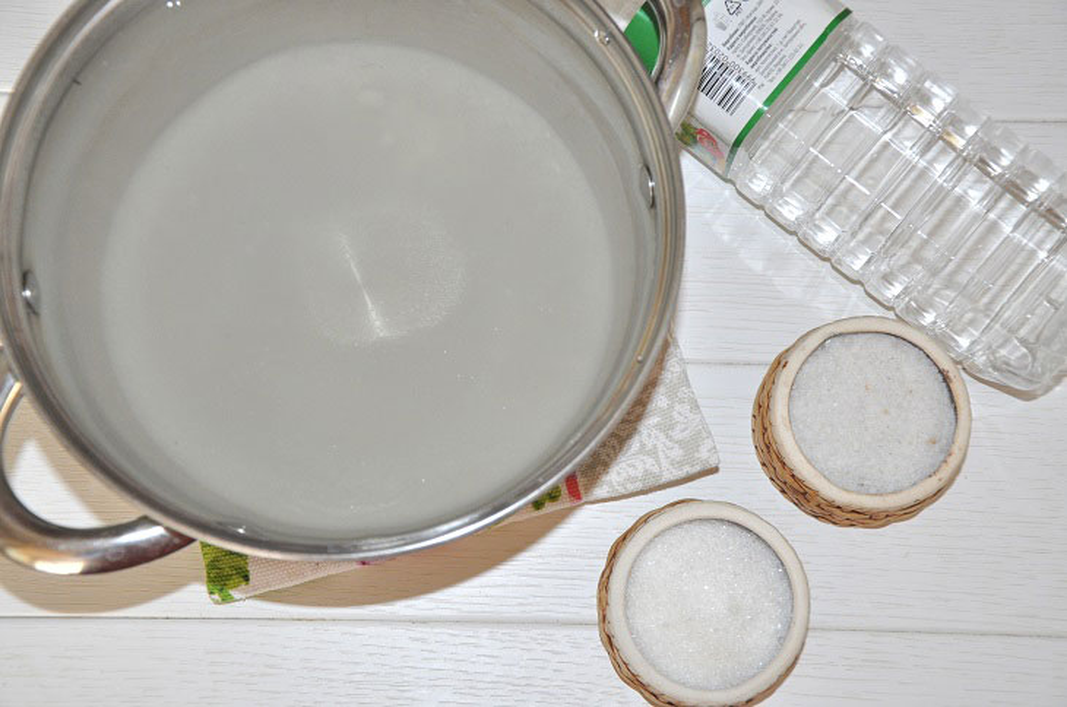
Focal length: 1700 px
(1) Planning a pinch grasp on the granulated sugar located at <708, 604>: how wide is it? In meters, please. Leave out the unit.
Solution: 0.065
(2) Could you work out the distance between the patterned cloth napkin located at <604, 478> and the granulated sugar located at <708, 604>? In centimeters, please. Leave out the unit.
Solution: 6.4
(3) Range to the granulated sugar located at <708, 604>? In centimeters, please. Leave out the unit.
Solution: 66.3
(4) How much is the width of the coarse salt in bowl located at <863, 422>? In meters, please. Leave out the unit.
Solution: 0.082
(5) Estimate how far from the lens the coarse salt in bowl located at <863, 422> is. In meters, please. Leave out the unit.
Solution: 0.672
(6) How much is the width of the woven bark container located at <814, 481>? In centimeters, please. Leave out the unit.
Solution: 8.1
